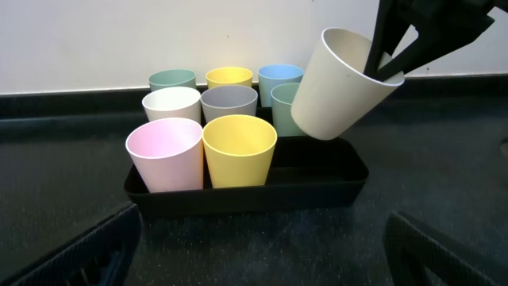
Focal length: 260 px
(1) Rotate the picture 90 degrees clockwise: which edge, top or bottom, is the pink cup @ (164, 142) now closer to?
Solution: top
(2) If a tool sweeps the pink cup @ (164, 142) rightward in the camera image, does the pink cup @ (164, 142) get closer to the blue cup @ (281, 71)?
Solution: yes
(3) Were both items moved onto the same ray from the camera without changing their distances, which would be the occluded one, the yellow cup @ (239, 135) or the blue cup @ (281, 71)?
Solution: the blue cup
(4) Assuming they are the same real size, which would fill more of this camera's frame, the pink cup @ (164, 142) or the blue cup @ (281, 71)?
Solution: the pink cup
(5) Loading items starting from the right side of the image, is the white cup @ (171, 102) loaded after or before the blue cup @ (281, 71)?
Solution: after
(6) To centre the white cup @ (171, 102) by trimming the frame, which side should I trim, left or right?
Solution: right
